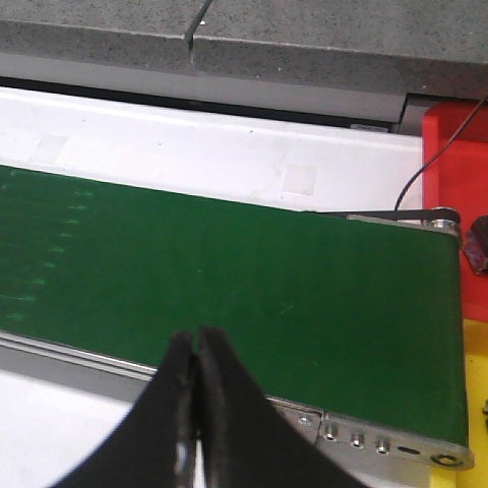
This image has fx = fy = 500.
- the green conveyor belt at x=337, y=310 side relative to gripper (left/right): right
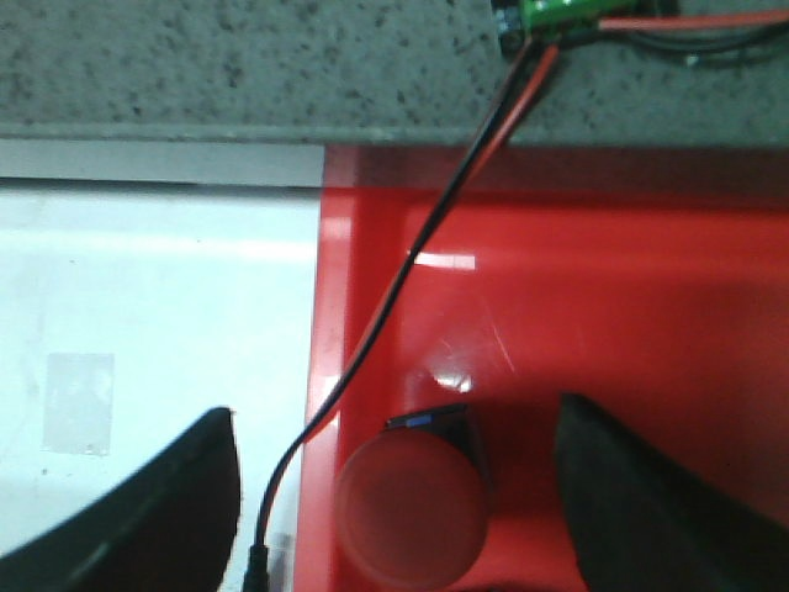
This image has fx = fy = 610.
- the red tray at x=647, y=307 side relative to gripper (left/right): right
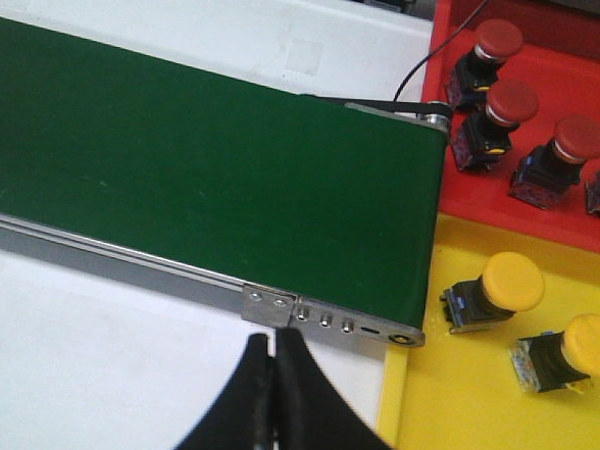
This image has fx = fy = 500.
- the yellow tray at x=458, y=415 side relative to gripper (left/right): right
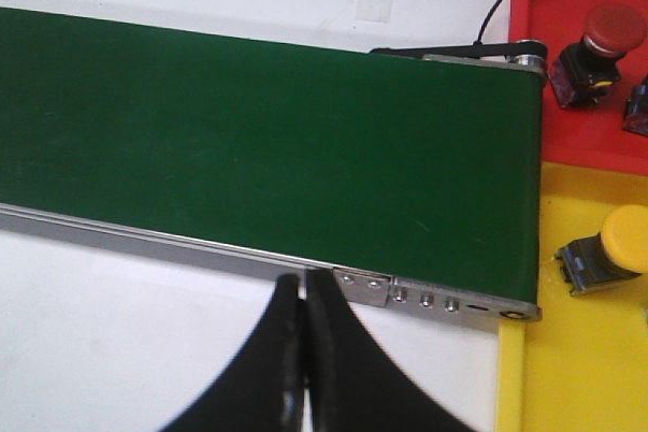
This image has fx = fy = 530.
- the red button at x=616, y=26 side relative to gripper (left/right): right
